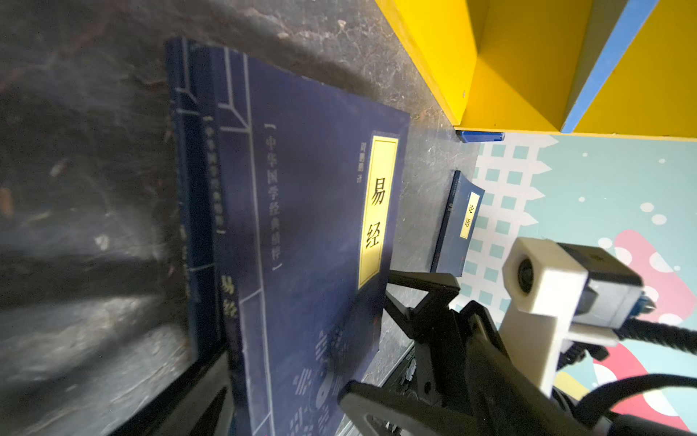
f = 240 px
**Does reaching the navy book seen at (306, 147) mean moving the hand left or right?**
Left, judging by the image.

**Suppose you drive the end effector forward by 7 centimetres. Would you still come up short of the navy book seen at (306, 147)?**
No

**Before grasping, in my camera's picture, do I need to go up or down to point straight at the navy book seen at (306, 147)?**
Needs to go up.

